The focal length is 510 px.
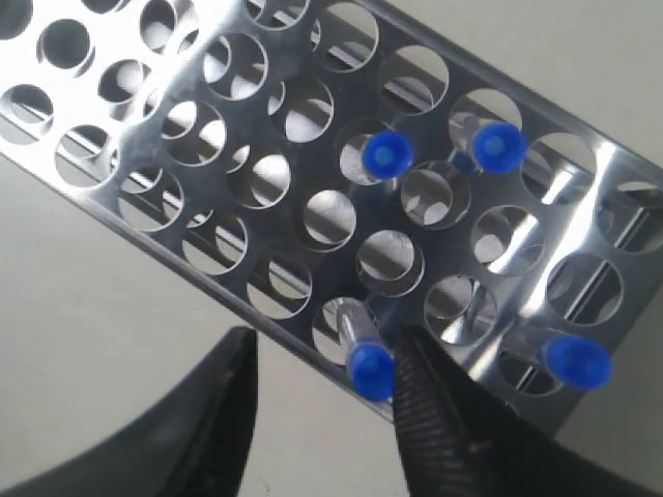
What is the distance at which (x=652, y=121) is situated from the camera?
0.234m

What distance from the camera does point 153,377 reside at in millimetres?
256

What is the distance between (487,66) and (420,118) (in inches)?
0.99

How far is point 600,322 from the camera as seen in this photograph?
0.507ft

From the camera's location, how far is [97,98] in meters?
0.171

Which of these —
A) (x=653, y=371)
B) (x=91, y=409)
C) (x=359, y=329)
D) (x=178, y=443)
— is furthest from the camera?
(x=91, y=409)

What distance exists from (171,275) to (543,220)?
17.6cm

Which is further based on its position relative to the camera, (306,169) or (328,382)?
(328,382)

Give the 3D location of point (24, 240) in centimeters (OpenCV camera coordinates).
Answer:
(-15.5, 0.7, 26.1)

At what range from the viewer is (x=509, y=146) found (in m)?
0.124

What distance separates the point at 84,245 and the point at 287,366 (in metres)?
0.118

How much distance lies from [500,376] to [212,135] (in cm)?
12.1

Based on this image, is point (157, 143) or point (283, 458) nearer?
point (157, 143)

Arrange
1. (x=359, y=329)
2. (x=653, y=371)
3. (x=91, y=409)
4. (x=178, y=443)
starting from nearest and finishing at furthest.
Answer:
(x=178, y=443) < (x=359, y=329) < (x=653, y=371) < (x=91, y=409)

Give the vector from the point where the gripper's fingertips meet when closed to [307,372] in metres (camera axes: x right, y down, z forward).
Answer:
(-0.011, 0.038, 0.128)

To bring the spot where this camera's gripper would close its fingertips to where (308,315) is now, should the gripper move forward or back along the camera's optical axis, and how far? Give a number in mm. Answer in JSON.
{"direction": "forward", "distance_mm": 44}

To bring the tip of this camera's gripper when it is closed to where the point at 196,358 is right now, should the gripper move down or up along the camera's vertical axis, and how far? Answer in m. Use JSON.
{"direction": "down", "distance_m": 0.033}

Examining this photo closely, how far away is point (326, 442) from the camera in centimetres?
24.9

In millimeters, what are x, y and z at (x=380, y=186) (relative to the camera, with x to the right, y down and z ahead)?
(16, -13, 162)

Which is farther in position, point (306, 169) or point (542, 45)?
point (542, 45)

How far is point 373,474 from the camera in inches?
9.70

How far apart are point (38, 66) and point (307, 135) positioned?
0.093 meters

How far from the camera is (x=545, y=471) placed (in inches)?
2.57

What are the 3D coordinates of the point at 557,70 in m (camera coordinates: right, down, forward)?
(0.105, -0.073, 0.238)

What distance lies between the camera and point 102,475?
0.062m

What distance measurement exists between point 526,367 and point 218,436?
0.364 feet

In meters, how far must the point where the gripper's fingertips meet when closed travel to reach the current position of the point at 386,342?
0.046
